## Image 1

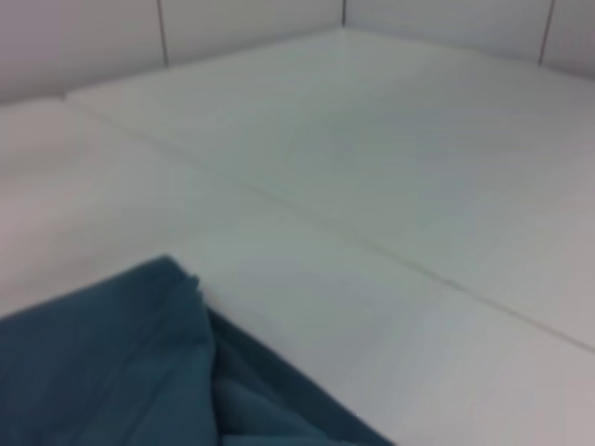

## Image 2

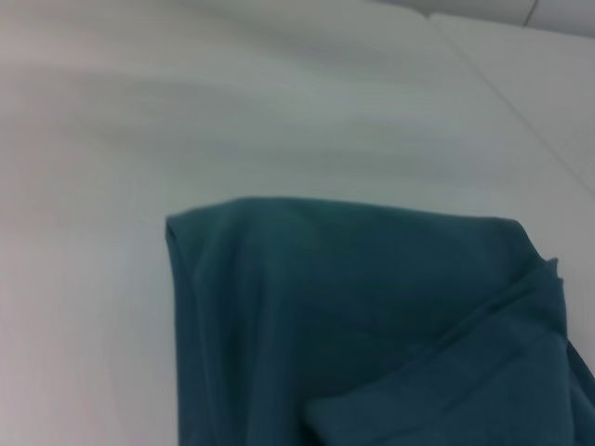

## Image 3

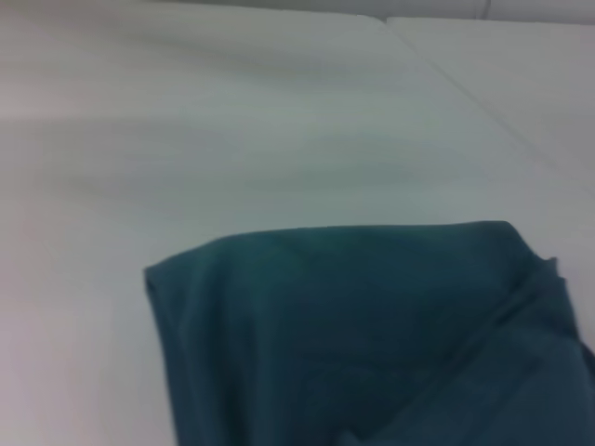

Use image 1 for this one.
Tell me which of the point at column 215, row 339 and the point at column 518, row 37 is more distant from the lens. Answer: The point at column 518, row 37
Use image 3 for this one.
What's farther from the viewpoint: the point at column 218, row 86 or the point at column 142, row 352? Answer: The point at column 218, row 86
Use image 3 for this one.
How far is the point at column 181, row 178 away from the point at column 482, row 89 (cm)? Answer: 39.7 centimetres
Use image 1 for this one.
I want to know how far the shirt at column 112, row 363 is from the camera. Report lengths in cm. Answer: 30.1 centimetres
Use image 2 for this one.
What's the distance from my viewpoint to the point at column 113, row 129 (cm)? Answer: 39.9 centimetres
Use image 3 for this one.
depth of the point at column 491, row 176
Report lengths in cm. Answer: 48.1 centimetres
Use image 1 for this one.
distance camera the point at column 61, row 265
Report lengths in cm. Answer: 42.0 centimetres
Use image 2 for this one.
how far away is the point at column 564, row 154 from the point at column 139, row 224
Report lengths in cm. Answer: 42.2 centimetres
